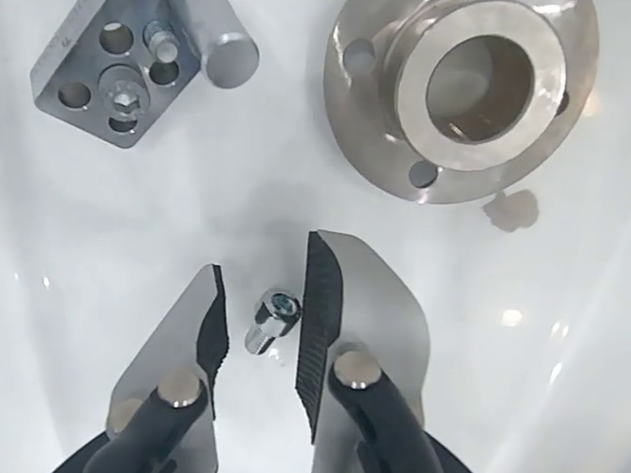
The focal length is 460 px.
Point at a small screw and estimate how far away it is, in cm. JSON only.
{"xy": [277, 311], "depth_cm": 13.7}
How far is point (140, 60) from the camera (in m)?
0.099
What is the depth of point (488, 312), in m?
0.138
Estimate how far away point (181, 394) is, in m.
0.084
